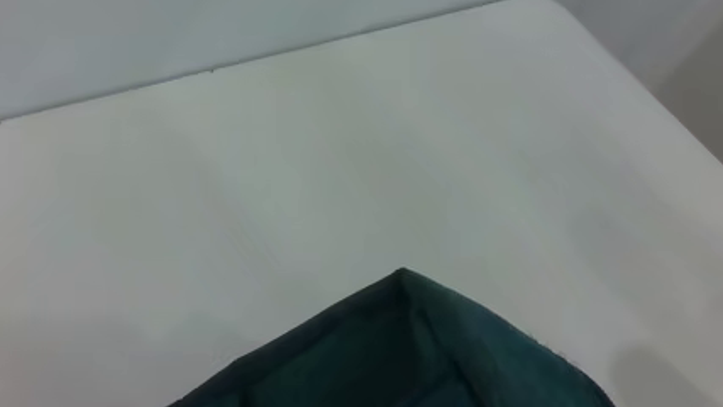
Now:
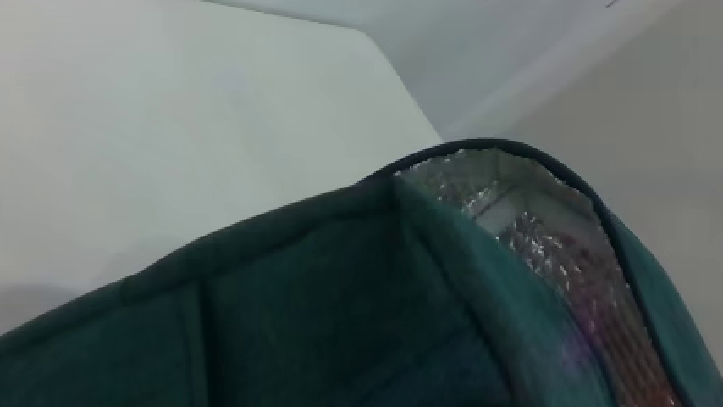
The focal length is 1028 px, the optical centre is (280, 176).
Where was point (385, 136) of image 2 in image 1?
[577, 111]
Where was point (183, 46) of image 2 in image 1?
[341, 96]
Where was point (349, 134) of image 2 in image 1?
[535, 125]
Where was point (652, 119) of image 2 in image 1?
out of view
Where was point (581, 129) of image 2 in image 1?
out of view
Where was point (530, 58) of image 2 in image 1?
out of view
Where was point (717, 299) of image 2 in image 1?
out of view
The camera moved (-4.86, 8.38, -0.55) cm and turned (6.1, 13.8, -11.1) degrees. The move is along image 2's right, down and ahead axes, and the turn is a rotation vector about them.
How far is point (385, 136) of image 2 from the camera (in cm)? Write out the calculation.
Same point in image 1: (577, 111)
Lens distortion: small
With the camera's turn undone = (577, 111) rotated by (-6.1, -13.8, 11.1) degrees = (319, 254)
Shift in y = 254 - 136 = 118 px
Pixels from centre = 254 - 176 = 78 px
Depth = (focal length * move down - pixels from centre * move ahead) / shift = (1028 * 8.38 - 78 * (-0.55)) / 118 = (8614.64 - (-42.9)) / 118 = 8657.54 / 118 = 73.4 cm
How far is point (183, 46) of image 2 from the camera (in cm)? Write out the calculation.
Same point in image 1: (341, 96)
Lens distortion: small
With the camera's turn undone = (341, 96) rotated by (-6.1, -13.8, 11.1) degrees = (97, 194)
Shift in y = 194 - 46 = 148 px
Pixels from centre = 194 - 176 = 18 px
Depth = (focal length * move down - pixels from centre * move ahead) / shift = (1028 * 8.38 - 18 * (-0.55)) / 148 = (8614.64 - (-9.9)) / 148 = 8624.54 / 148 = 58.3 cm
